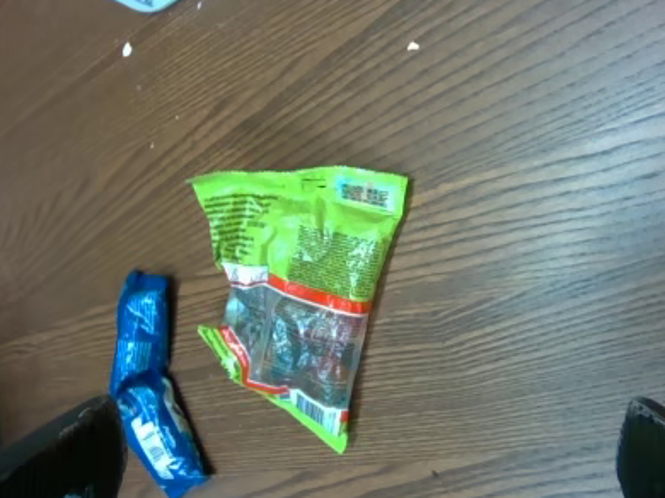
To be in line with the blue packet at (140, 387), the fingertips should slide 18.6 cm left.
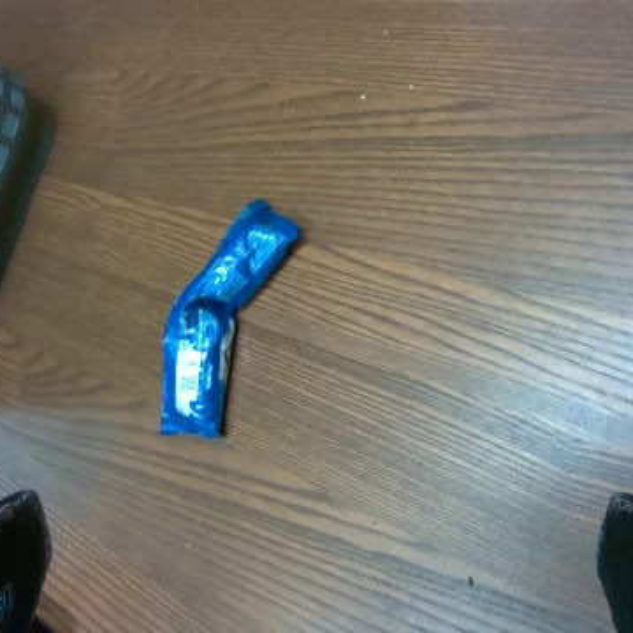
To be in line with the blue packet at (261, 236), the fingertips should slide 4.5 cm left.
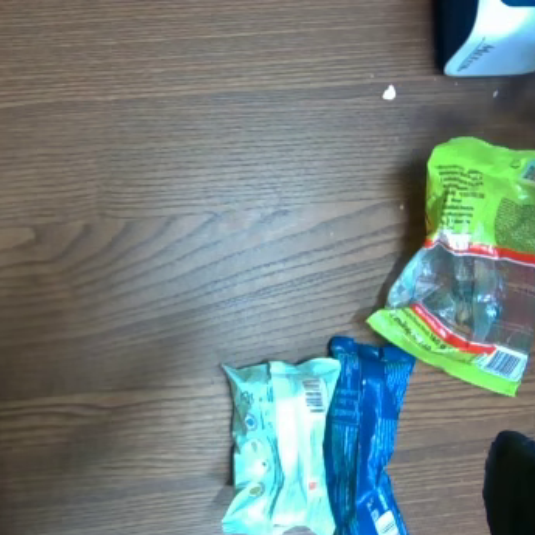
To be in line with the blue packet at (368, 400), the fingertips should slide 11.0 cm right.
